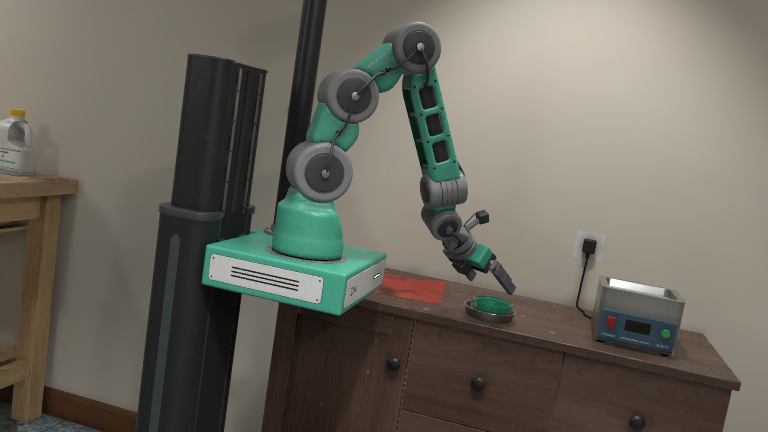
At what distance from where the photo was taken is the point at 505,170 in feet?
6.45

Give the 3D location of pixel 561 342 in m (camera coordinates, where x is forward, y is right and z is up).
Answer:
(1.537, 0.408, -0.291)

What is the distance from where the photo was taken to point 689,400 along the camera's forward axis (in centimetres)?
148.5

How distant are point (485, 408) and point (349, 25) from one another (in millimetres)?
1191

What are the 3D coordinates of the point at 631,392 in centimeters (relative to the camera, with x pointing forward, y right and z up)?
(151.6, 56.1, -40.0)

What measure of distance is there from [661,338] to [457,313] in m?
0.47

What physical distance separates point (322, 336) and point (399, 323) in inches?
8.30

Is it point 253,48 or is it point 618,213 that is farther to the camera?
point 253,48

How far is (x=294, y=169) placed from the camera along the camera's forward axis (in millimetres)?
1258

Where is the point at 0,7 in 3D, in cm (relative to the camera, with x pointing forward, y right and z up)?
(238.4, -136.6, 74.3)

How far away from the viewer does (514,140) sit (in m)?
1.95

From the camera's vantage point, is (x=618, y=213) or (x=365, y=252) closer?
(x=365, y=252)

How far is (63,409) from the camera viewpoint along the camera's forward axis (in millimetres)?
2441

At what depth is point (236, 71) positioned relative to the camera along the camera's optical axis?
1295 mm

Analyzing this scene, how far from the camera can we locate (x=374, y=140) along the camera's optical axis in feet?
6.77

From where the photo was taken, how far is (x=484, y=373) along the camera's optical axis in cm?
160.1

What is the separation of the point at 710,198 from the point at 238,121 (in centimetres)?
128.8

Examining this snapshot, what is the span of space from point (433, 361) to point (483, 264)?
0.983 ft

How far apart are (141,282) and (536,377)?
56.15 inches

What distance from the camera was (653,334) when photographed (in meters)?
1.54

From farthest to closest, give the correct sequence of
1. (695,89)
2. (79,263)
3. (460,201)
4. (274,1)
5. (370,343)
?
1. (79,263)
2. (274,1)
3. (695,89)
4. (370,343)
5. (460,201)

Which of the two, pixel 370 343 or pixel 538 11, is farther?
pixel 538 11

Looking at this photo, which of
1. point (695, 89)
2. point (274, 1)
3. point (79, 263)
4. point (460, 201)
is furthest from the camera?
point (79, 263)
